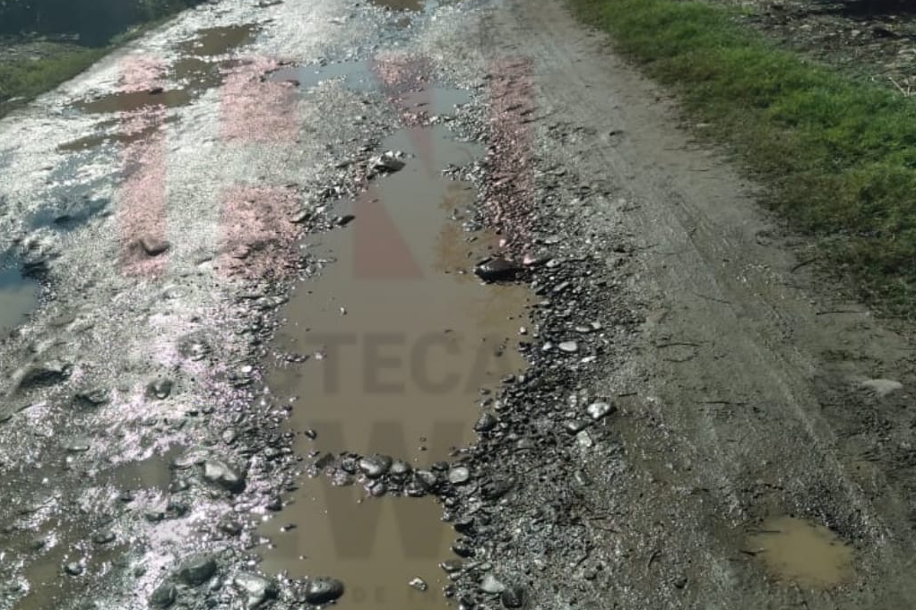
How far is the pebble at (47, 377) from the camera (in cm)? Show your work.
Edges: (20, 378), (69, 371)
Real span: about 26.9 cm
Span in the image = sqrt((69 - 20)^2 + (378 - 371)^2) = 49 px
Focal length: about 900 px
Distance from the camera = focal length * real span / span in the image = 900 * 26.9 / 49 = 494.1 cm
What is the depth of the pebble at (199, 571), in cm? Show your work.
Edges: (177, 570), (217, 570)
Real span: about 15.6 cm
Span in the image = 217 - 177 = 40 px
Distance from the camera = focal length * real span / span in the image = 900 * 15.6 / 40 = 351.0 cm
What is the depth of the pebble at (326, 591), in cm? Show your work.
Edges: (303, 595), (344, 586)
Real span: about 15.4 cm
Span in the image = sqrt((344 - 303)^2 + (595 - 586)^2) = 42 px
Distance from the camera = focal length * real span / span in the image = 900 * 15.4 / 42 = 330.0 cm
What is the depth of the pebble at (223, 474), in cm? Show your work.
Edges: (201, 465), (244, 487)
Real span: about 21.0 cm
Span in the image = sqrt((244 - 201)^2 + (487 - 465)^2) = 48 px
Distance from the camera = focal length * real span / span in the image = 900 * 21.0 / 48 = 393.8 cm
